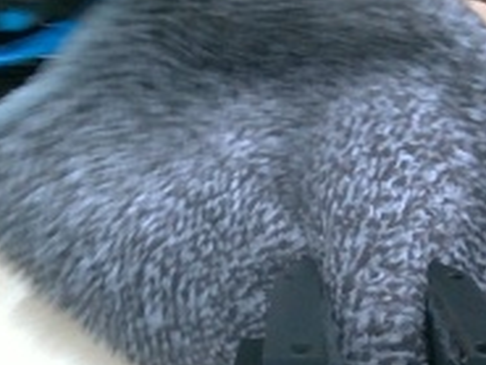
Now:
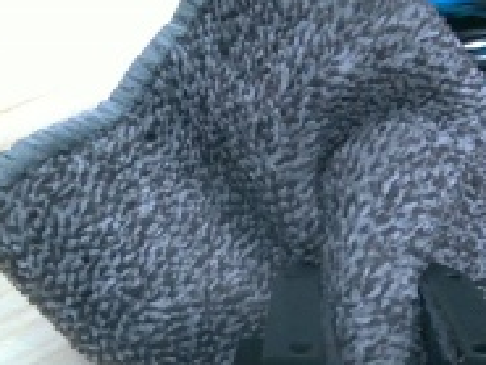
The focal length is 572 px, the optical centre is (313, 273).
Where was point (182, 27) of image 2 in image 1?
out of view
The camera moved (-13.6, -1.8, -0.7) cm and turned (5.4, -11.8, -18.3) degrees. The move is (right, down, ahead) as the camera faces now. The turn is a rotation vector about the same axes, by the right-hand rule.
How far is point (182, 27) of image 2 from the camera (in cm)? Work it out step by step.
In image 1: out of view, so can't triangulate
Depth ≈ 9.1 cm
